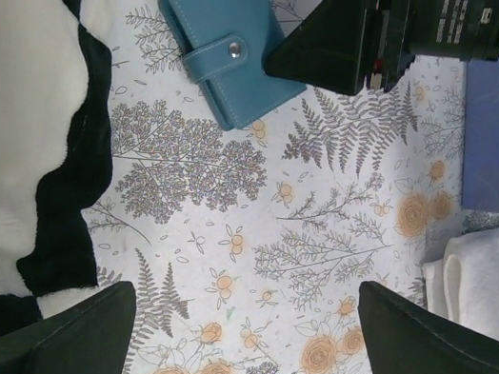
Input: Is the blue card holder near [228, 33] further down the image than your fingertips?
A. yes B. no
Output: B
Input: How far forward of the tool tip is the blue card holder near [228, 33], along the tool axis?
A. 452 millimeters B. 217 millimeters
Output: B
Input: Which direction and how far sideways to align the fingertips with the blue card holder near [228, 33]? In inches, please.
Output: 0.7 inches left
